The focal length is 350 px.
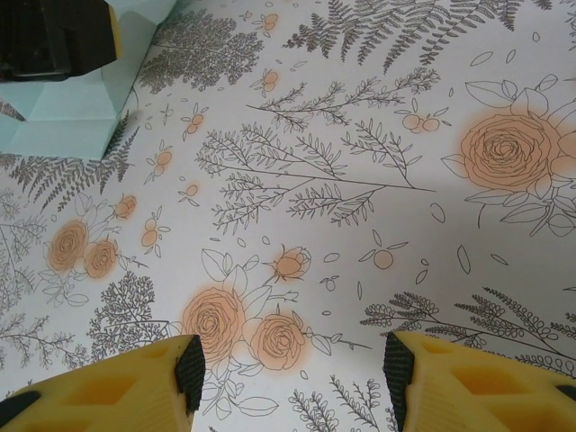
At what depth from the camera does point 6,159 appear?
346 mm

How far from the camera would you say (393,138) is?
19.0 centimetres

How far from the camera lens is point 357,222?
0.591ft

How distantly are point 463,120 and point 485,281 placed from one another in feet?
0.271

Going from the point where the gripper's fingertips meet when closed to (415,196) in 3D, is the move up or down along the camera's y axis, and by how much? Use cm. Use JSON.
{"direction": "up", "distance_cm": 4.5}

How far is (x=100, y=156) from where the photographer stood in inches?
11.11

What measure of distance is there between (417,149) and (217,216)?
0.397 feet

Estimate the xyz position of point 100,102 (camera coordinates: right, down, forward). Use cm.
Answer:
(-16.2, -9.7, 29.7)

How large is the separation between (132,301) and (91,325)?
3.5 cm

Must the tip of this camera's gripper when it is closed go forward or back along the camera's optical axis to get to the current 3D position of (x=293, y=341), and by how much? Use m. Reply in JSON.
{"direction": "forward", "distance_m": 0.077}

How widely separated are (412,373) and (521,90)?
0.532 ft

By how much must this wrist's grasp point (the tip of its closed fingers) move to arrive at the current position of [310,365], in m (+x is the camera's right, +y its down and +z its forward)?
(0.008, 0.034, 0.070)

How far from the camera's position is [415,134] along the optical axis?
185 mm

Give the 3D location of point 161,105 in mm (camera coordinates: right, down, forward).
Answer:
(-103, -88, 280)

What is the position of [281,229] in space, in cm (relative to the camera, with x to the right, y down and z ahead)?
(-0.5, 0.7, 19.6)

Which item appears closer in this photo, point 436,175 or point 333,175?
point 436,175

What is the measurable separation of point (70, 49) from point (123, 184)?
0.093 m

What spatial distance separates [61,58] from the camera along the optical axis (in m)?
0.191

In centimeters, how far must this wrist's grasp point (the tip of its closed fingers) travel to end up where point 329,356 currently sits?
7.6

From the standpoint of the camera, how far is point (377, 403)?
14.7cm

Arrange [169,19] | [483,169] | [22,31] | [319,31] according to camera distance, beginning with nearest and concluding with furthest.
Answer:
[483,169]
[22,31]
[319,31]
[169,19]

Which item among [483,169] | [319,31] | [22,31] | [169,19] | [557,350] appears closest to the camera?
[557,350]

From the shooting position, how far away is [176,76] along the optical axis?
287 millimetres

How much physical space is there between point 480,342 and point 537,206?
64mm

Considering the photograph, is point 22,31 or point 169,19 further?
point 169,19

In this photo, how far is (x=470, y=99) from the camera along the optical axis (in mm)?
181

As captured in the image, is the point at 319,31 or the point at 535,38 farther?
the point at 319,31
